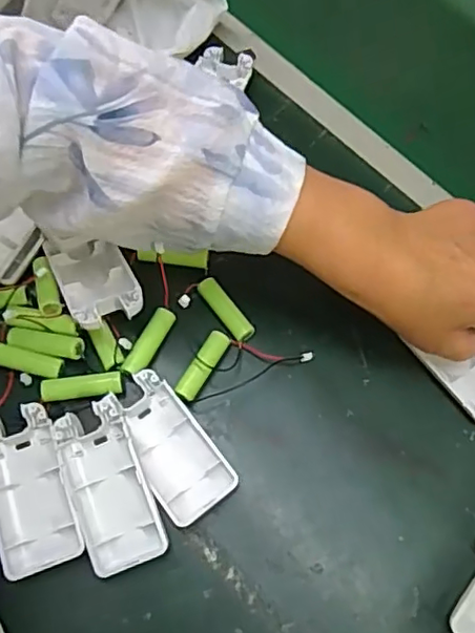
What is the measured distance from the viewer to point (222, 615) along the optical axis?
347 millimetres

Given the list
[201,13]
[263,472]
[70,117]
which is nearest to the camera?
[70,117]

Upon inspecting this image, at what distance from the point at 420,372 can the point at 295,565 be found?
14.8 centimetres

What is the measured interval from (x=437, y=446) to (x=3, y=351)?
0.286 metres

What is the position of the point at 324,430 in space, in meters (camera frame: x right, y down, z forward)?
(0.059, 0.075, 0.390)

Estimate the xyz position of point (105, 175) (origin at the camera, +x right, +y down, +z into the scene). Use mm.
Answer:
(-63, -69, 302)

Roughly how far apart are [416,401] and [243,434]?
4.60 inches

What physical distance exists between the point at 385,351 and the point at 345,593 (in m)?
0.155

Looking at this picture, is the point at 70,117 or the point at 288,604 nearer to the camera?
the point at 70,117

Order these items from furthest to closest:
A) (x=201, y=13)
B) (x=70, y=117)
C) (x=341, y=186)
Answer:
1. (x=201, y=13)
2. (x=341, y=186)
3. (x=70, y=117)

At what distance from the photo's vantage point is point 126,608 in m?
0.349

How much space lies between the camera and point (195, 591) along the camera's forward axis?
35.3cm

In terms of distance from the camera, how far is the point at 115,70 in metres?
0.297

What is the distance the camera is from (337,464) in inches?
14.99

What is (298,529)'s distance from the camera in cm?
36.6

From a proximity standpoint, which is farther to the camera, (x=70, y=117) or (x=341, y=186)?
(x=341, y=186)

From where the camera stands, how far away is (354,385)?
39.7 centimetres

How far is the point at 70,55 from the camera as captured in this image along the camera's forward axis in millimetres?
290

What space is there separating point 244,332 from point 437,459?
0.151m

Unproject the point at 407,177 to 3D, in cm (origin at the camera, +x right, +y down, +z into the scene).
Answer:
(13.7, -11.0, 47.0)

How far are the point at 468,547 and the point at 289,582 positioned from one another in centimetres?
11.0

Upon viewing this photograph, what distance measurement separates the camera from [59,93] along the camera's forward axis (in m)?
0.286

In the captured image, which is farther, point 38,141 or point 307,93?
point 307,93
